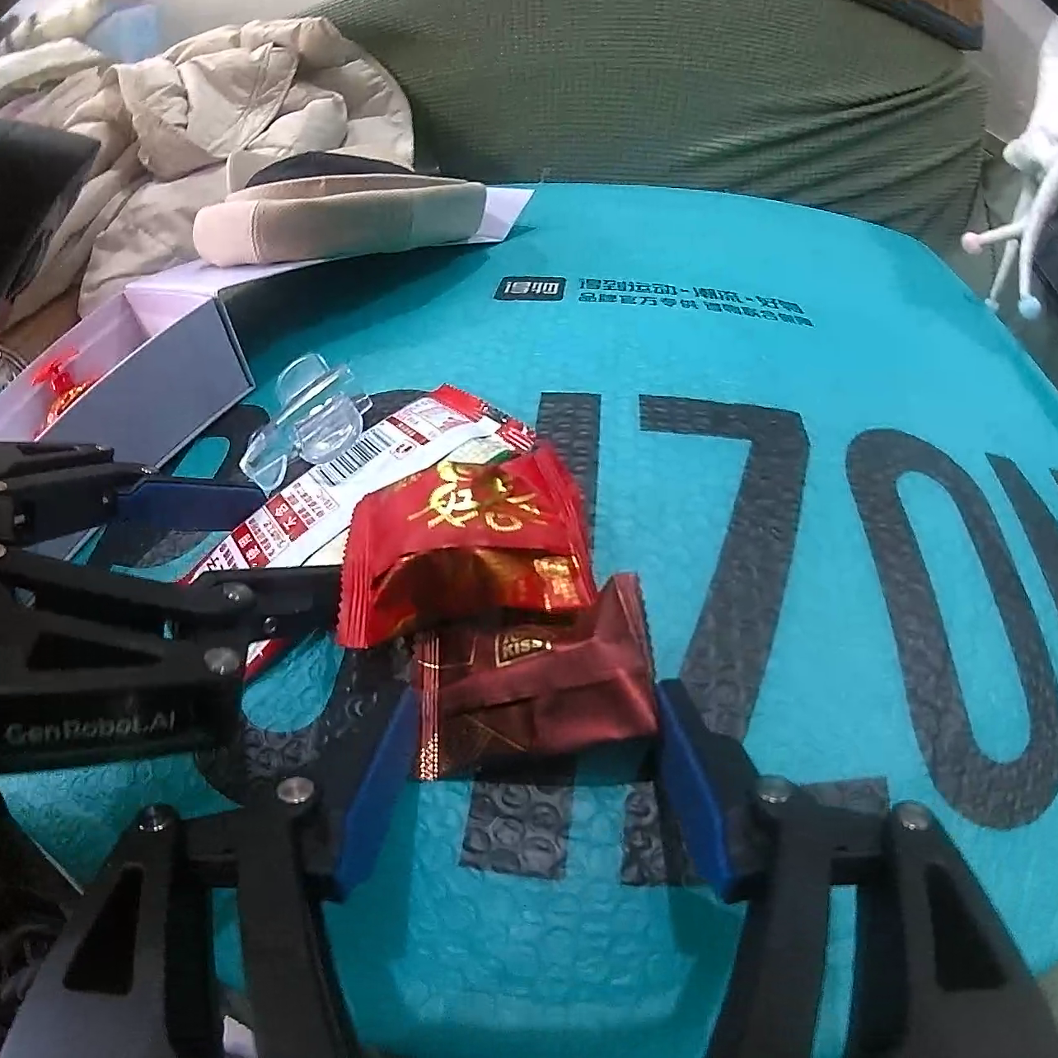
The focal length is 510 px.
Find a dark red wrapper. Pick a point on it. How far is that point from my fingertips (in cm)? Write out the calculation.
Where the fingertips would meet: at (536, 697), depth ≈ 12.9 cm
Dark red wrapper: at (566, 684), depth ≈ 11.4 cm
Ahead = object depth − fingertip depth = 11.4 − 12.9 = -1.5 cm
Right of the fingertips ≈ 0.7 cm
Down from the fingertips ≈ -0.7 cm
Straight-line distance = √(ahead² + right² + down²) = √((-1.5)² + 0.7² + (-0.7)²) = 1.8 cm
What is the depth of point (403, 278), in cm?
29.2
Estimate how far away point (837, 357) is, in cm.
22.0
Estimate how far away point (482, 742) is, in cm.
11.7
